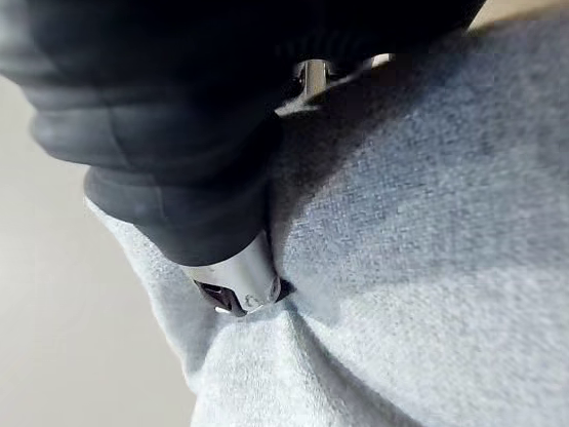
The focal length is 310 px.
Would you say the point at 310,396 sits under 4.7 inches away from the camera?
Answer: Yep
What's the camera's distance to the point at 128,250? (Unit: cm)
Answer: 10.8 centimeters
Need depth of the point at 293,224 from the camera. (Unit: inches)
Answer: 2.9 inches
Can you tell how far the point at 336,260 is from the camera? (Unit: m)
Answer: 0.071 meters
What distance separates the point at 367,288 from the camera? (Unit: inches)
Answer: 2.8 inches
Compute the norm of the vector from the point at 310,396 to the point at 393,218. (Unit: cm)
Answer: 5.4 centimeters
